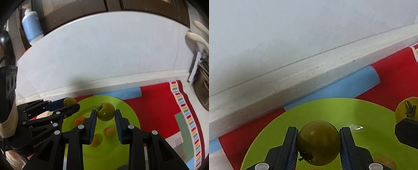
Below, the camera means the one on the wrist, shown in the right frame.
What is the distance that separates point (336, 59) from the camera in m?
0.244

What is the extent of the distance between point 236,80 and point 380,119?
0.562 ft

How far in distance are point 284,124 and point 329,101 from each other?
0.062 meters

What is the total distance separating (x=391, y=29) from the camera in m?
0.299

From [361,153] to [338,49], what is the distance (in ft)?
0.572

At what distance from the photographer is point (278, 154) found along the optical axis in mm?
92

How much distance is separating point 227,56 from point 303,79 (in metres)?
0.095

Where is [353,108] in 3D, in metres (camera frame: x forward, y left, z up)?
(0.225, -0.049, -0.028)

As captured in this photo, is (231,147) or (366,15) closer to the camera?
(231,147)

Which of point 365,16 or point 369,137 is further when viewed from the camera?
point 365,16

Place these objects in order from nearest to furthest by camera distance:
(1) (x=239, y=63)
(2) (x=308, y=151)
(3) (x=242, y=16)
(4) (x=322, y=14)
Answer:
1. (2) (x=308, y=151)
2. (3) (x=242, y=16)
3. (1) (x=239, y=63)
4. (4) (x=322, y=14)

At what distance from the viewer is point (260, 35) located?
16.2cm

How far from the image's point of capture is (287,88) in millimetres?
210

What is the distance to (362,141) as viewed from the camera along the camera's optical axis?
8.09 inches

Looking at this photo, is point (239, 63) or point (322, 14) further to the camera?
point (322, 14)

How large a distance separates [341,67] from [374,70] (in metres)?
0.068

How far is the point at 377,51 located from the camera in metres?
0.282

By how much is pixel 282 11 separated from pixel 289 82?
0.083m

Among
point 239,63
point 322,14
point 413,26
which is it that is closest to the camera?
point 239,63

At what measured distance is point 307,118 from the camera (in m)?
0.211

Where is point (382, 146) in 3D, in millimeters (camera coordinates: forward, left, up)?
(201, -81, -72)

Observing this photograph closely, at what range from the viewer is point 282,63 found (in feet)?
0.664

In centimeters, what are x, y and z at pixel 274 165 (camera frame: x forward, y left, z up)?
(8.4, 1.9, -3.9)
